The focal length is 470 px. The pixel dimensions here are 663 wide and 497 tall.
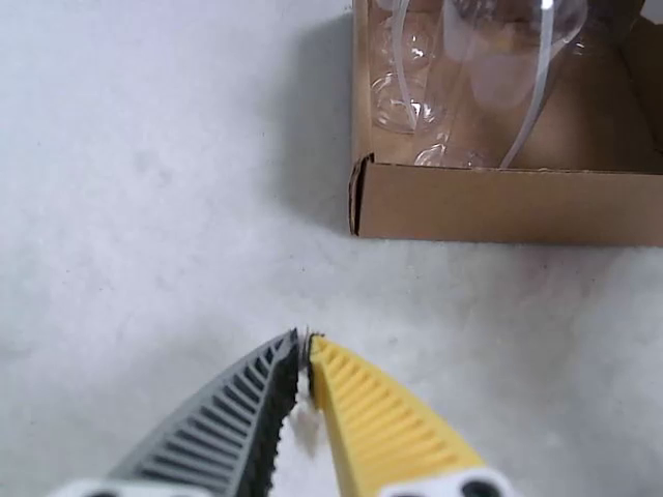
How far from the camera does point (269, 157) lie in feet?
0.718

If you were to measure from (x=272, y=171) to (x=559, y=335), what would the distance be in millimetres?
139

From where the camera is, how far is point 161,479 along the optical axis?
0.080 m

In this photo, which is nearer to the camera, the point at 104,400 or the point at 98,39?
the point at 104,400

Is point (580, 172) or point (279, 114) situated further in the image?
point (279, 114)

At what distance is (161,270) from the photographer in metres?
0.194

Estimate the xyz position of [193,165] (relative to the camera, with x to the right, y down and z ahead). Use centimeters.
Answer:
(-6.5, -3.9, 21.8)

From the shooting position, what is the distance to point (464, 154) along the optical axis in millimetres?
227

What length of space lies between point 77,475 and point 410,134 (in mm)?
198

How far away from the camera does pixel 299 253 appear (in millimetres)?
197

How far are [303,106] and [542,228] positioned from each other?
0.410 ft

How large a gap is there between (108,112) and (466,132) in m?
0.178

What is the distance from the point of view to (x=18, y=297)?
18.9 cm

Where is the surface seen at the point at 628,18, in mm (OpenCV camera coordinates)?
(161, -127, 254)

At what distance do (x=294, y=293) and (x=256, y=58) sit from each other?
0.135m

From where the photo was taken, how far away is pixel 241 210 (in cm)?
20.7

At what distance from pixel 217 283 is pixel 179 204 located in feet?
0.142

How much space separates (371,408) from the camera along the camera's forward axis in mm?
102

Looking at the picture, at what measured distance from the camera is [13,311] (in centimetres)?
18.6

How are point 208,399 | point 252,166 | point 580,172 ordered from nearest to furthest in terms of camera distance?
point 208,399 < point 580,172 < point 252,166

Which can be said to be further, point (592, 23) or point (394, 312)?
point (592, 23)

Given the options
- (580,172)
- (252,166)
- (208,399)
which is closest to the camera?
(208,399)

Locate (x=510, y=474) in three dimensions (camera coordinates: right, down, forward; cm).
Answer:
(6.0, 7.7, 16.0)
